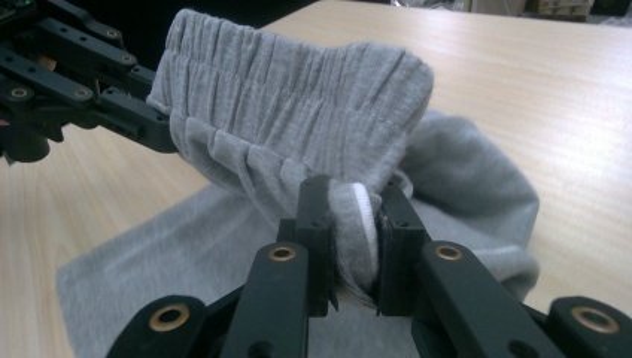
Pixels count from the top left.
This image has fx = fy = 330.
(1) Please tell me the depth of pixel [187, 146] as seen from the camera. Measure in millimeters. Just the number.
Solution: 150
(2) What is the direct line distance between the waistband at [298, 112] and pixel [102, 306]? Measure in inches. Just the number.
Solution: 7.8
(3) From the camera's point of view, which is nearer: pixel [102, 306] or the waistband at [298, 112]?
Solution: waistband at [298, 112]
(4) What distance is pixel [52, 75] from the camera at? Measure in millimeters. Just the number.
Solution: 154
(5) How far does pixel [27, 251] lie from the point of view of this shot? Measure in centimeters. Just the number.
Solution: 26.9
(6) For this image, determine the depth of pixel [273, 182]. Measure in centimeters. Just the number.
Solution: 12.4
